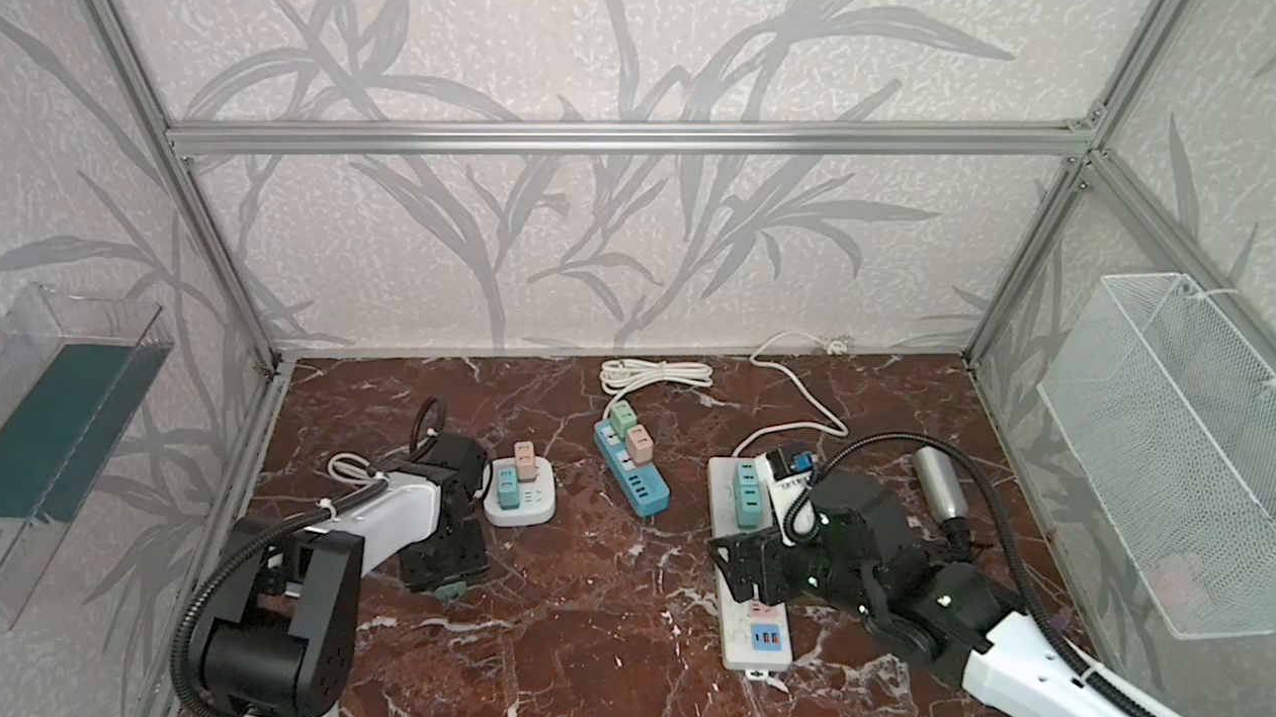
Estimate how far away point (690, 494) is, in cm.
107.0
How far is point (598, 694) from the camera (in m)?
0.89
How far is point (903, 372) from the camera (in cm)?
123.7
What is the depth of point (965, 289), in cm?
119.9
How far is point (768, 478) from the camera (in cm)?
71.7
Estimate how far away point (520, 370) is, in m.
1.24
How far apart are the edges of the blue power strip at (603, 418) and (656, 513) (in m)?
0.17
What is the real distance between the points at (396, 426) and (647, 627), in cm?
50.3
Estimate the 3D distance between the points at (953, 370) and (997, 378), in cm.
8.5
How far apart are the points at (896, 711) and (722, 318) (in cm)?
65.0
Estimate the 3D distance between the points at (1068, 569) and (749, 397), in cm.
50.7
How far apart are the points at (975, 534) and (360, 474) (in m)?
0.87
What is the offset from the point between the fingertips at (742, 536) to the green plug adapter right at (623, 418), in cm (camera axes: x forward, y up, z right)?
26.5, 12.9, -11.6
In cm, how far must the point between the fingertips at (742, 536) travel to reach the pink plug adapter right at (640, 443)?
26.9
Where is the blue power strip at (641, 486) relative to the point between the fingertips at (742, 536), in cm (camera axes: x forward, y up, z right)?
24.3, 3.2, -9.3
